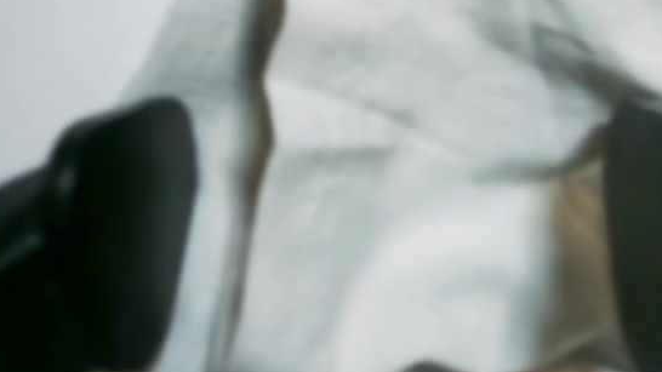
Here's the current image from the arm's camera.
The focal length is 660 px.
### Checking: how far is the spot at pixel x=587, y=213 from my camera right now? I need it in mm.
109 millimeters

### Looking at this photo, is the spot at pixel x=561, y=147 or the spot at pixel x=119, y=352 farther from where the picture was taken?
the spot at pixel x=561, y=147

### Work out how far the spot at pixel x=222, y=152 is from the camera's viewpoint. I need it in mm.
107 millimeters

